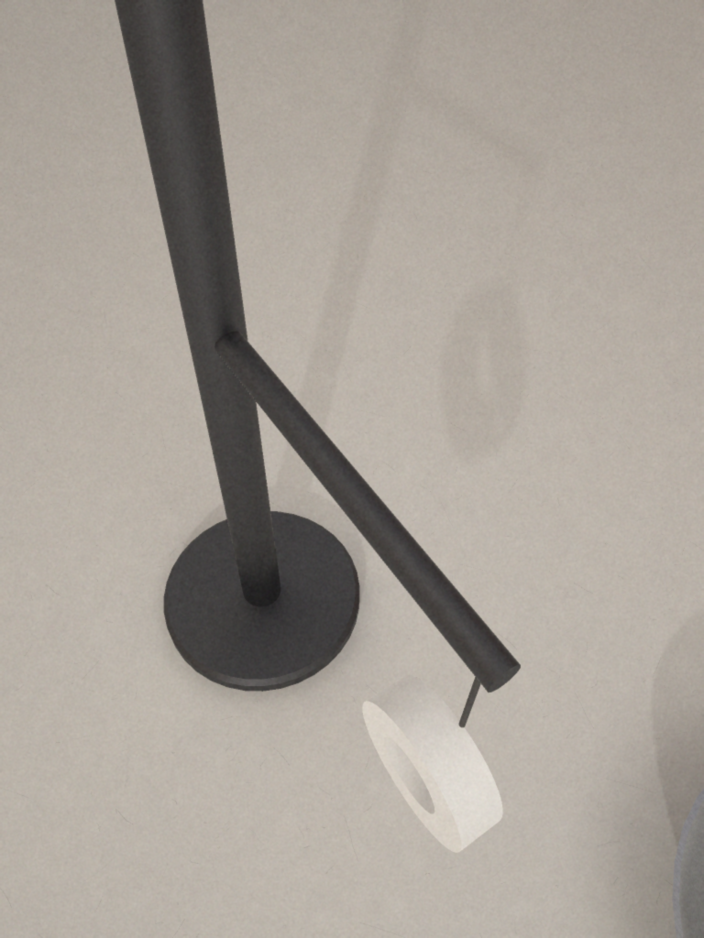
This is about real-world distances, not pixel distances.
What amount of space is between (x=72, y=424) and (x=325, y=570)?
23.7 cm

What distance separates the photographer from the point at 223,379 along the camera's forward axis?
0.319 metres

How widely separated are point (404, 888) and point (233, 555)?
0.715 ft

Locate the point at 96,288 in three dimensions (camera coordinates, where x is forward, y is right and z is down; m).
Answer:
(0.683, -0.226, -0.161)

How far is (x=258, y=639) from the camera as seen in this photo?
0.467 metres

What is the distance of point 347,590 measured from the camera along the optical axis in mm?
488

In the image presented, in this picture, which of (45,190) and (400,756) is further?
(45,190)

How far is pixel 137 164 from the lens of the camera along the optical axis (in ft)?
2.632

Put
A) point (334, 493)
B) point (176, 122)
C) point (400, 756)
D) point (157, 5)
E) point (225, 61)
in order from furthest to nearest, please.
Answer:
point (225, 61) > point (400, 756) > point (334, 493) > point (176, 122) > point (157, 5)

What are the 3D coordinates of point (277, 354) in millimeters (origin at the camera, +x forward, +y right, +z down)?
(635, -62, -95)

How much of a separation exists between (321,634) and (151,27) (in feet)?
1.127

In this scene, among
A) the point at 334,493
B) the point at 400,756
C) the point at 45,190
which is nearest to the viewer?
the point at 334,493

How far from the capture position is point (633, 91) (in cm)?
90.5

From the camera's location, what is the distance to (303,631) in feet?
1.544

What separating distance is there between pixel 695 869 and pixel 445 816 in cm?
19.0

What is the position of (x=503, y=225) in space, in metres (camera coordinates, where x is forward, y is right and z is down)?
(0.744, 0.147, -0.235)

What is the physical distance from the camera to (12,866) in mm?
404

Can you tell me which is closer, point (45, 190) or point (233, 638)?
point (233, 638)

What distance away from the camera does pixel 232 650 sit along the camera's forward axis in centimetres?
46.3

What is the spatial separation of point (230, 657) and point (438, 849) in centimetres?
15.7

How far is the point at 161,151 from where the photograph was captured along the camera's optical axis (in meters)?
0.239

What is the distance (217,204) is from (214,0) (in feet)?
3.176
